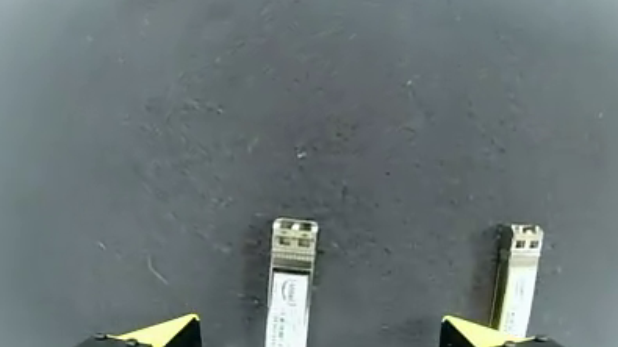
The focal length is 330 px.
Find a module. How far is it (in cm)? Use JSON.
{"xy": [290, 319], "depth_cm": 10.1}
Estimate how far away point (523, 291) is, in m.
0.100
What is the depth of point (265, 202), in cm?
10.9
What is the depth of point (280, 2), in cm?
11.5
